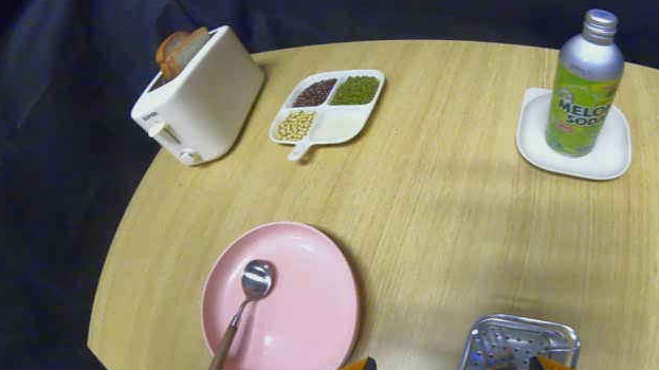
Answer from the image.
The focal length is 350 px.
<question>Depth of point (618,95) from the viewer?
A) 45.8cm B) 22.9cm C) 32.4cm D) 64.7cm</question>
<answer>C</answer>
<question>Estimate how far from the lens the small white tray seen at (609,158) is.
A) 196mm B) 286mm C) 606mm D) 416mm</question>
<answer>B</answer>
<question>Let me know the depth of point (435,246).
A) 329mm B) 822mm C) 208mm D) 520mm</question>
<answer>A</answer>
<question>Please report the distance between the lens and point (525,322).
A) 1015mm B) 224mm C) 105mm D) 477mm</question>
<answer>B</answer>
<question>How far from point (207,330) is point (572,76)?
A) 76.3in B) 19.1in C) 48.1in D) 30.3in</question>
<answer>B</answer>
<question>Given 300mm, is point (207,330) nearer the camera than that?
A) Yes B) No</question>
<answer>B</answer>
